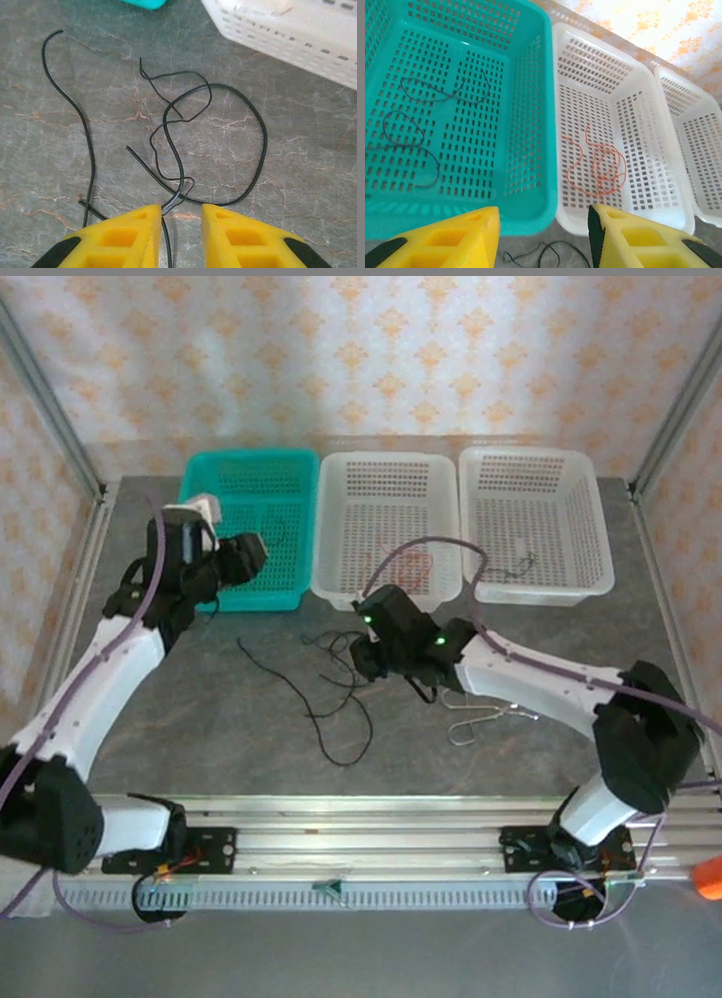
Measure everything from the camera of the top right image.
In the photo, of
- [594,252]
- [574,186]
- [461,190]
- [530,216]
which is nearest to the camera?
[594,252]

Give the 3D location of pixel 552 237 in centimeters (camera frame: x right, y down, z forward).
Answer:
(1.7, 15.7, 33.3)

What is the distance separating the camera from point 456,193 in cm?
29.1

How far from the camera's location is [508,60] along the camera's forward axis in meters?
0.417

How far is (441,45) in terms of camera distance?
1.214 feet

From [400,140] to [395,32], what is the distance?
0.592ft

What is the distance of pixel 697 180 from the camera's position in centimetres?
57.0

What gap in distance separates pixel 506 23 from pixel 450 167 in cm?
25.5

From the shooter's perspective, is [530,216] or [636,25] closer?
[530,216]

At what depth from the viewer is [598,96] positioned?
1.695ft

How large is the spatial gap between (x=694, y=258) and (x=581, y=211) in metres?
0.330

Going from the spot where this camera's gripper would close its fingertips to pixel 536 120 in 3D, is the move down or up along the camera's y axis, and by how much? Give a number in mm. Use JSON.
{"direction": "up", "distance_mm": 53}

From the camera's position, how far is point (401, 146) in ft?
0.916

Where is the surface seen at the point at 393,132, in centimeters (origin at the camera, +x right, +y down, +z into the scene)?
(-19.1, -0.3, 28.2)

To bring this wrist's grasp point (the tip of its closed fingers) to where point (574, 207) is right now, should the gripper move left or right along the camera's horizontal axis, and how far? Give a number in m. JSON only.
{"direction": "right", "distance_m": 0.056}

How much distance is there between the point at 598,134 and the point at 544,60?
21.5 cm

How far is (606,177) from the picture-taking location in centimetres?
42.7

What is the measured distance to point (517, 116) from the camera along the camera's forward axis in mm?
342

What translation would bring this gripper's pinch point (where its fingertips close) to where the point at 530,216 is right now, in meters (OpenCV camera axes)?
(-0.012, 0.050, 0.132)

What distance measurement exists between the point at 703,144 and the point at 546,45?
52.6cm

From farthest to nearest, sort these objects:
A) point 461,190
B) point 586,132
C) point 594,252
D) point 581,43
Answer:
point 586,132
point 581,43
point 461,190
point 594,252

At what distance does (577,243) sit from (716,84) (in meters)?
0.624

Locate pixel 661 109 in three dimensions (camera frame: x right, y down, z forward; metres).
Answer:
(0.243, -0.051, 0.440)

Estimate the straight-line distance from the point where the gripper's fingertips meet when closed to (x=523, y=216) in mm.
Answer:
150

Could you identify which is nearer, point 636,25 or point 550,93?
point 550,93

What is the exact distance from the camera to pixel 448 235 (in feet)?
0.238
